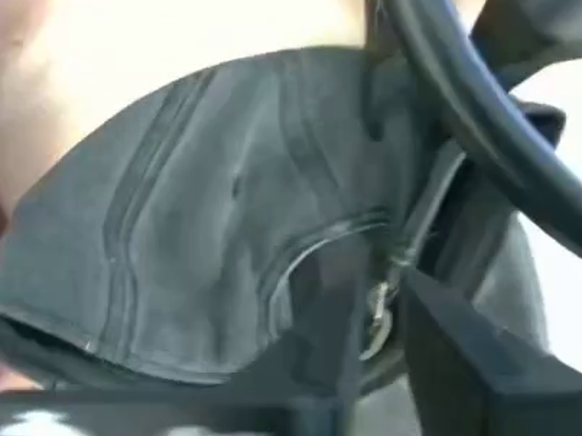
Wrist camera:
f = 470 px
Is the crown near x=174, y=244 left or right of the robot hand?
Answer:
Going by the photo, left.
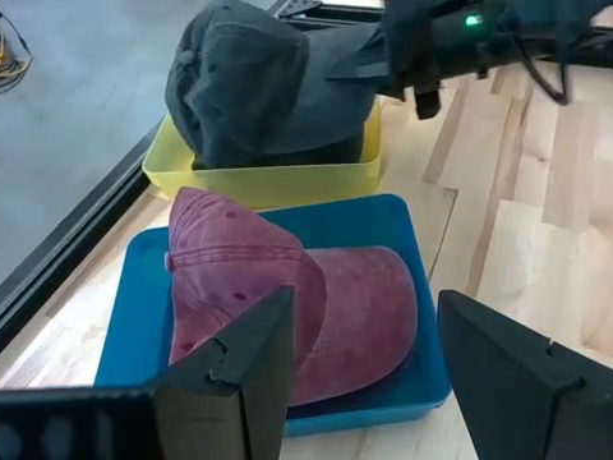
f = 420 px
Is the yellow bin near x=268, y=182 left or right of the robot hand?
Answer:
Going by the photo, left.
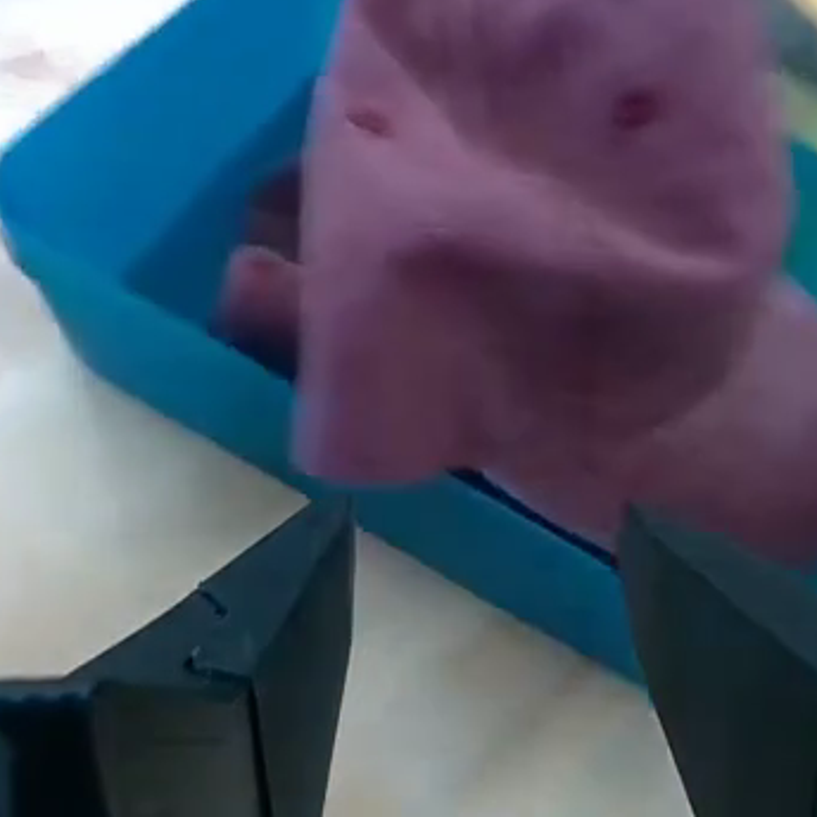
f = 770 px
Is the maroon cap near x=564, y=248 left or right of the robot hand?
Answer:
Going by the photo, right.
